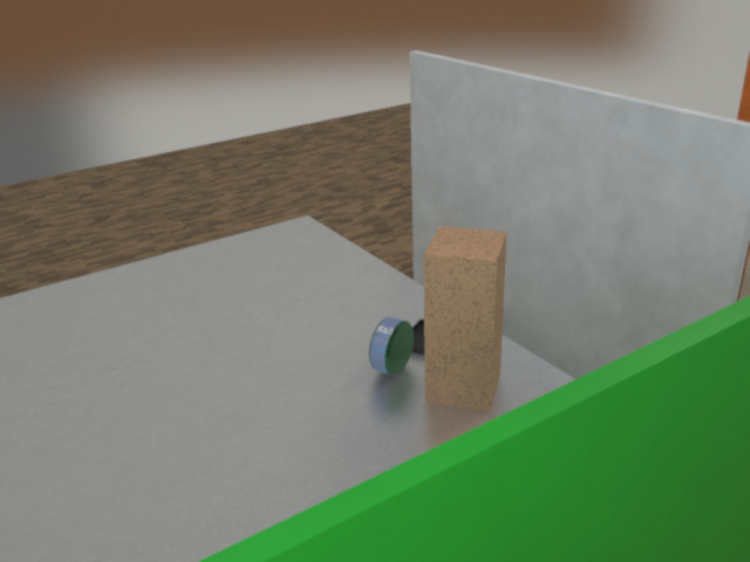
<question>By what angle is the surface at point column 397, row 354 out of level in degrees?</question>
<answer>90</answer>
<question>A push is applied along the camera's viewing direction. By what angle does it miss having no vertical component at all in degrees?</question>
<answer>27</answer>
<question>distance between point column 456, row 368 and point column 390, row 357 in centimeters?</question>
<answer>11.2</answer>
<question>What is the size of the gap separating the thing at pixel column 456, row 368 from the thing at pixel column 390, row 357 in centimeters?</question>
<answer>4.3</answer>
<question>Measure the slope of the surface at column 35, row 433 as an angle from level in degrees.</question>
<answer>0</answer>
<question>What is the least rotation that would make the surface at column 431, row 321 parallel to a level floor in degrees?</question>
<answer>90</answer>
